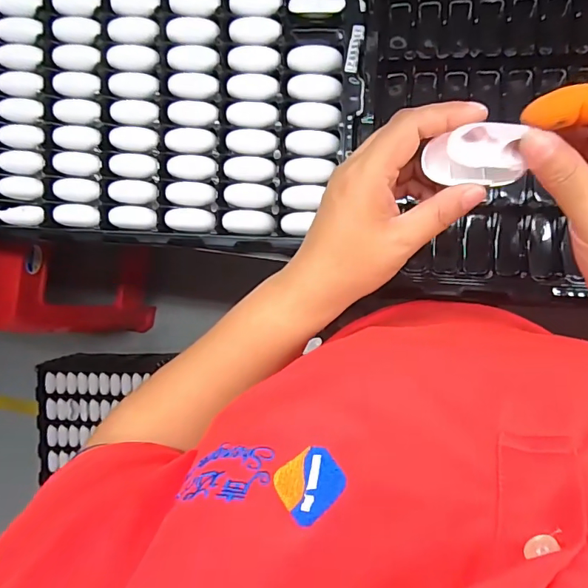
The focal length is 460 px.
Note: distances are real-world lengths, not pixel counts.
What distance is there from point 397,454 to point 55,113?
0.585m

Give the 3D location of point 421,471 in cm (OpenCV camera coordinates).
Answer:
(5.0, 6.9, 17.6)

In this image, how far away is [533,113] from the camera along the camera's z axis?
0.227 meters

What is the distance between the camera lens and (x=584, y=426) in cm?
18.0

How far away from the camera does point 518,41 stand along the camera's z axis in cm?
44.4

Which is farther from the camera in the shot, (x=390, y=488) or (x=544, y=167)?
(x=544, y=167)

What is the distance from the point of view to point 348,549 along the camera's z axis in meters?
0.154

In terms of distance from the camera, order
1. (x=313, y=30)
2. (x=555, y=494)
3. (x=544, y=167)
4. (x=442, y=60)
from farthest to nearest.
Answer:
(x=313, y=30) → (x=442, y=60) → (x=544, y=167) → (x=555, y=494)

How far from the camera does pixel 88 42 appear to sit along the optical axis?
563mm

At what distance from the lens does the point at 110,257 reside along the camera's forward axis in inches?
46.80

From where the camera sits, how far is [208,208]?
55.3 centimetres

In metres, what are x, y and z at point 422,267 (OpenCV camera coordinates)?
(0.134, -0.027, 0.468)

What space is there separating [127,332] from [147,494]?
1.376 m

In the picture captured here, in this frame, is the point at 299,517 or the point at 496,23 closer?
the point at 299,517

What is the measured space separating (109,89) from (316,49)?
0.249 m

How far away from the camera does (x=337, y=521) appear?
161 mm

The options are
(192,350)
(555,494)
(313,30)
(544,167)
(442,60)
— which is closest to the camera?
(555,494)

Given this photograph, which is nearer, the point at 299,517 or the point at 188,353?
the point at 299,517

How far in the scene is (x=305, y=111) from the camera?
0.532 m

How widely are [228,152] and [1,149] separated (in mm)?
281

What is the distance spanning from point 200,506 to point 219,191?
436 mm

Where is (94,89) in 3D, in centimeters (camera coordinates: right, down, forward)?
(-23.2, -24.1, 56.4)

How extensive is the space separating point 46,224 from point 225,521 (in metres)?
0.535
